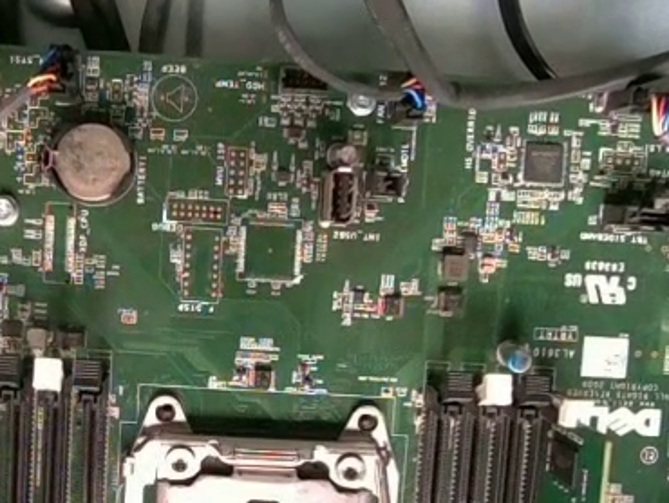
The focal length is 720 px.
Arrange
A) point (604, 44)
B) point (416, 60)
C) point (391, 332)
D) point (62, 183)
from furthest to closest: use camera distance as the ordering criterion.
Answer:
point (604, 44)
point (391, 332)
point (62, 183)
point (416, 60)

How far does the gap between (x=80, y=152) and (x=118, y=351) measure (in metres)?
0.06

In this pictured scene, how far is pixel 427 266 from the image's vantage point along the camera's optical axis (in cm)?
20.2

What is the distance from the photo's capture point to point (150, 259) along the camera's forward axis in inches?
7.49

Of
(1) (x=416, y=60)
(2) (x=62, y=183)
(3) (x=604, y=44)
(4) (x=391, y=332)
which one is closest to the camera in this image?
(1) (x=416, y=60)

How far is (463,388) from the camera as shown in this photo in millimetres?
185

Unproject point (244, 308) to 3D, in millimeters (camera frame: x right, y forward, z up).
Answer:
(-25, 195, -16)

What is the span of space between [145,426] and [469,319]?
94mm

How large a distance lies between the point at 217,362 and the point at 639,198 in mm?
126

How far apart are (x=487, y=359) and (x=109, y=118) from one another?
4.86 inches

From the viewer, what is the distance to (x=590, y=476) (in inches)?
7.13

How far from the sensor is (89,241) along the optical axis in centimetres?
18.7

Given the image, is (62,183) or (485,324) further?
(485,324)

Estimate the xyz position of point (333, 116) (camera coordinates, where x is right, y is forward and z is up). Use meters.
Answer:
(-0.001, 0.197, 0.037)

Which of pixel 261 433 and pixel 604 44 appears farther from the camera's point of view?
pixel 604 44

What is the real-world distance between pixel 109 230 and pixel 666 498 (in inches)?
6.93

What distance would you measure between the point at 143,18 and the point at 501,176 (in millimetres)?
110

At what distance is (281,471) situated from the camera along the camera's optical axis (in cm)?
19.3

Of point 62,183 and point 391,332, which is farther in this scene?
point 391,332

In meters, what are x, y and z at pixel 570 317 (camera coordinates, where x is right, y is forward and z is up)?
(0.065, 0.209, -0.019)

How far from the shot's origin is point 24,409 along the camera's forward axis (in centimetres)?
18.1

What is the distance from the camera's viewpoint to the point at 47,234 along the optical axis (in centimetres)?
18.6

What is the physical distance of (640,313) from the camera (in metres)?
0.21
